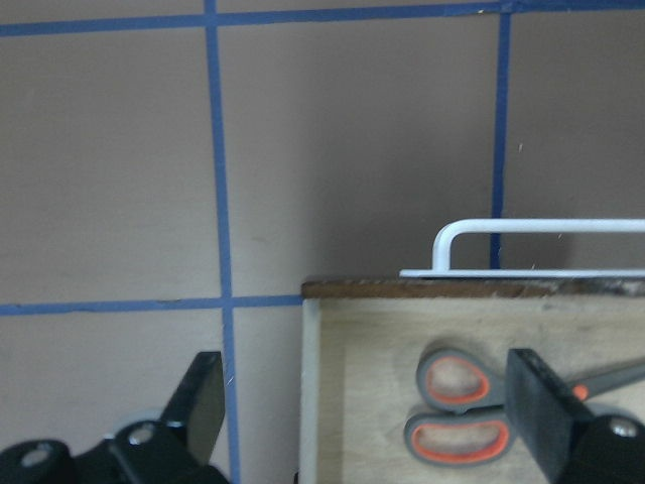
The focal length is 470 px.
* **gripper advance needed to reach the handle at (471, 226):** 13 cm
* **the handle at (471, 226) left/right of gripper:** right
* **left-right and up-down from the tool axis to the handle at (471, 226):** right: 7 cm and up: 2 cm
